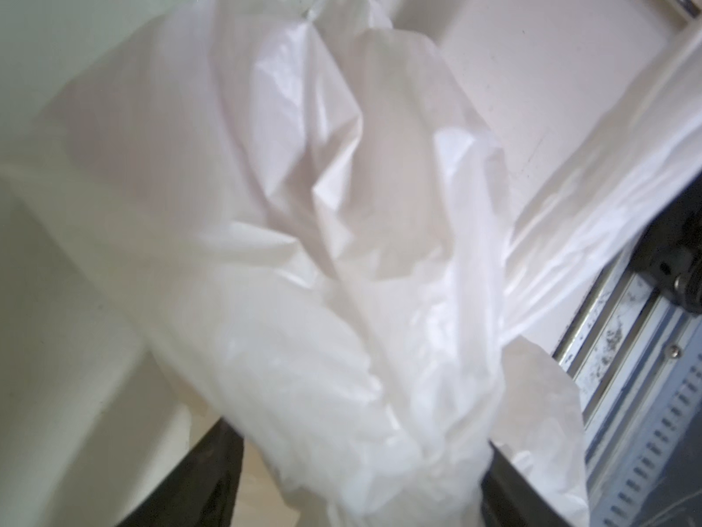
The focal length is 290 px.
Give me the depth of the point at (x=120, y=504). Reply in plain English.
Answer: About 17.3 centimeters from the camera.
depth of the point at (x=656, y=330)
Reply in plain English.
Answer: Looks like 22.7 centimeters.
Which is closer: the point at (x=531, y=52), the point at (x=693, y=416)? Reply in plain English.
Answer: Pretty sure it's the point at (x=531, y=52).
So how far away from us is the point at (x=588, y=33) in this picture? Reply in plain English.
Answer: About 19.7 centimeters.
What is the distance between the point at (x=588, y=33) and the point at (x=656, y=330), measured point to point? Reply in plain English.
Answer: Roughly 20.6 centimeters.
